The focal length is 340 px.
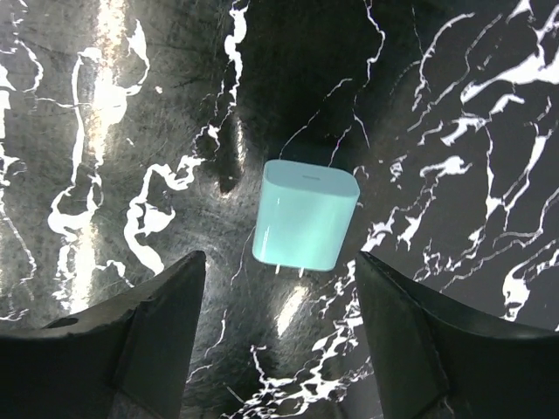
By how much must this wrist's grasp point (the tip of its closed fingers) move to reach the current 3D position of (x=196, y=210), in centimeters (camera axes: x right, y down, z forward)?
(-4.3, -2.1, 2.9)

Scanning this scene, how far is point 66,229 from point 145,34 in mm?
114

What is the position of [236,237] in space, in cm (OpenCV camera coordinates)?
(-2.6, 1.3, 18.8)

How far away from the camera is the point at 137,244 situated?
0.191m

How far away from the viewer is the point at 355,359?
0.805 feet

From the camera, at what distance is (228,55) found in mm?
138

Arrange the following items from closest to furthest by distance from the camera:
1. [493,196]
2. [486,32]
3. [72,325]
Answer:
[72,325] → [486,32] → [493,196]

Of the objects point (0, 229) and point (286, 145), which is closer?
point (286, 145)

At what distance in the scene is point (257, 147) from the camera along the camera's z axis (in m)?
0.159

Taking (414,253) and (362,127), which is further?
(414,253)

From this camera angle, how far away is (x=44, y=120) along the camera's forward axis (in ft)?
0.502

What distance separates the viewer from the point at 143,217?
0.181 m

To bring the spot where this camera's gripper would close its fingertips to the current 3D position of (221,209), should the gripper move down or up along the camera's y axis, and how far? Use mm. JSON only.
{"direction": "up", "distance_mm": 22}

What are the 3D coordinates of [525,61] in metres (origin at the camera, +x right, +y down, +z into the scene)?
(0.099, -0.062, 0.139)

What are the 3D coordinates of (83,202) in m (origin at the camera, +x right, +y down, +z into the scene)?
(-0.103, -0.005, 0.176)

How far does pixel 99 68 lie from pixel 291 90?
3.17 inches

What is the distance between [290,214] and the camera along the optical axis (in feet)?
0.482

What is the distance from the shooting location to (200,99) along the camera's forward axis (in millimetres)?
148

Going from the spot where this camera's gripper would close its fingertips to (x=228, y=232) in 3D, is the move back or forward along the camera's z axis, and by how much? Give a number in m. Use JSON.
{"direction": "forward", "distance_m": 0.036}

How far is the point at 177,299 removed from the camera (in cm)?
10.7

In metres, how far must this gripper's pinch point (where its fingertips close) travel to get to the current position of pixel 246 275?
0.059

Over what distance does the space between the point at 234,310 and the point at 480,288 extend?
0.153 m

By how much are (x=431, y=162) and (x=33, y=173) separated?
0.194 meters

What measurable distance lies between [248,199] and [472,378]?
0.132 meters

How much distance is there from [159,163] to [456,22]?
140 millimetres

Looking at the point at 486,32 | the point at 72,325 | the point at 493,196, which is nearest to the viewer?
the point at 72,325
